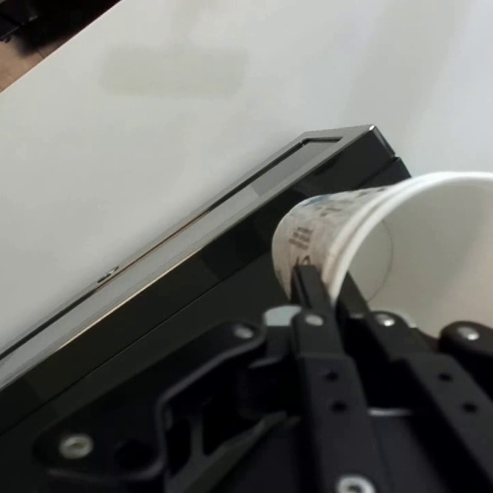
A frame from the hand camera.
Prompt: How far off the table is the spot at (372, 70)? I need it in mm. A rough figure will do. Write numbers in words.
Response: zero millimetres

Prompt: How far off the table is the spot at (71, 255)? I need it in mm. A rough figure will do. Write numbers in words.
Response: zero millimetres

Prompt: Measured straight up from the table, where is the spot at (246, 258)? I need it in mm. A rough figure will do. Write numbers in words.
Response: two hundred ninety-seven millimetres

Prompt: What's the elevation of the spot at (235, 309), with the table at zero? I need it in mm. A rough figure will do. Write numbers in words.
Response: two hundred ninety-eight millimetres

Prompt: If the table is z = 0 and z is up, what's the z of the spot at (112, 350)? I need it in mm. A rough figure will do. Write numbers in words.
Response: two hundred ninety-seven millimetres

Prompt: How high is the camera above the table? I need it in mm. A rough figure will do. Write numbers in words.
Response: six hundred sixty millimetres

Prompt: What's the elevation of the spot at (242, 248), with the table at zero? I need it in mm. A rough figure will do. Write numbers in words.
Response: two hundred ninety-seven millimetres

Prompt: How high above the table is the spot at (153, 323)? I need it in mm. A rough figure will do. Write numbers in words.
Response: two hundred ninety-eight millimetres

